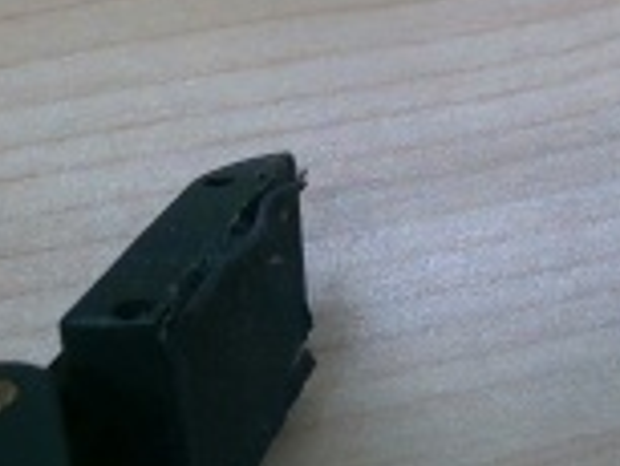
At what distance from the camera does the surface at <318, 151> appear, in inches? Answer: ~4.7 in
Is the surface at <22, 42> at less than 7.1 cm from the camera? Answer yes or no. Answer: no
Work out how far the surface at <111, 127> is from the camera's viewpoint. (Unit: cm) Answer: ~12.8 cm
